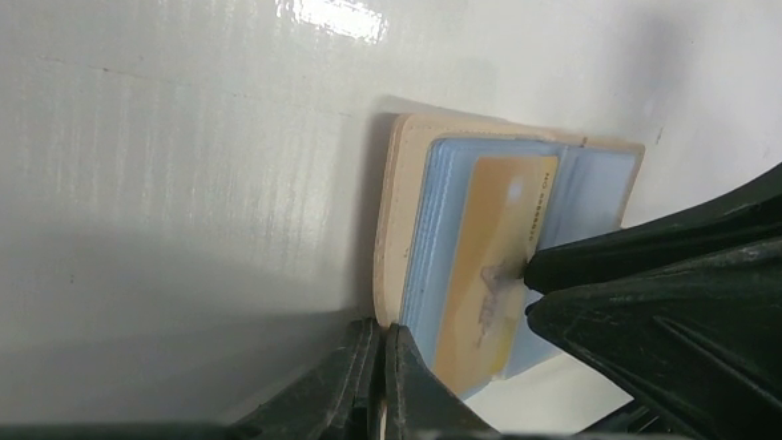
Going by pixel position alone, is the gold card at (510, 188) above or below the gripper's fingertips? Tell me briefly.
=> In the image, the gold card at (510, 188) is above the gripper's fingertips.
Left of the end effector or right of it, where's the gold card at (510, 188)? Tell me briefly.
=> Right, that's it.
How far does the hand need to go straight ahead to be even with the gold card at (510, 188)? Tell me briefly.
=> 1.8 inches from the fingertips.
